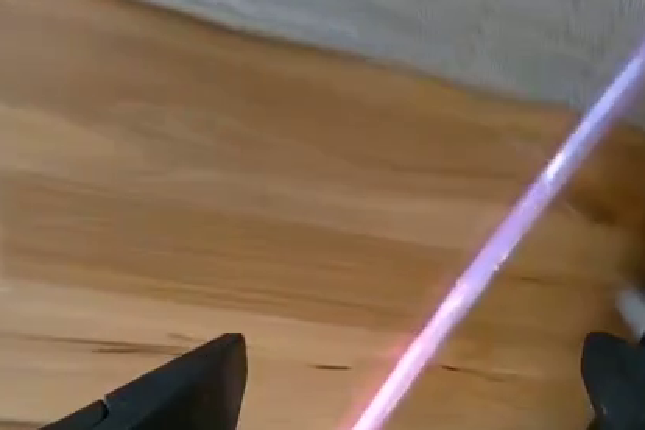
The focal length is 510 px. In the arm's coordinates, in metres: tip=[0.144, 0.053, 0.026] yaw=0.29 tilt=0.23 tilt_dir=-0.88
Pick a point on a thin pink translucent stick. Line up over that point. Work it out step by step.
Thin pink translucent stick: at (491, 265)
Spot straight below the gripper: (398, 247)
Gap right in the image ~ 0.029 m
Gap up in the image ~ -0.010 m
Image right, in the arm's axes = (cos(yaw), sin(yaw)) = (cos(0.29), sin(0.29)) = (0.958, 0.286)
Image up, in the arm's axes = (-sin(yaw), cos(yaw)) = (-0.286, 0.958)
Move = gap right * image right + gap up * image up = 0.029 * (0.958, 0.286) + (-0.010) * (-0.286, 0.958) = (0.031, -0.001) m
Goal = tip + move = (0.144, 0.053) + (0.031, -0.001) = (0.175, 0.052) m
Distance to move = sqrt(0.031**2 + (-0.001)**2) = 0.031 m
Lined up to begin with (within 0.02 m)? 0.031 >= 0.02, so no
